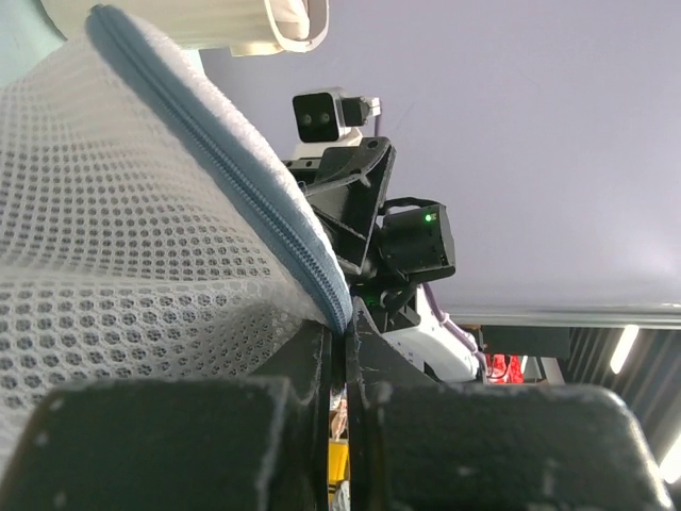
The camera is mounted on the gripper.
The point at (211, 218) — depth? I need it in centimetres. 13.1
For the point at (666, 386) and the point at (251, 172), how much farther from the camera is the first? I need it in centimetres. 281.8
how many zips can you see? there's one zip in view.
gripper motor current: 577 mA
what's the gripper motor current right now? the gripper motor current is 577 mA.
what is distance of the blue zip at (246, 181) to the camera
I need it in centimetres. 10.0
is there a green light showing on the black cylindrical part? yes, there's a small green light on it.
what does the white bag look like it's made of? it looks like a white mesh fabric.
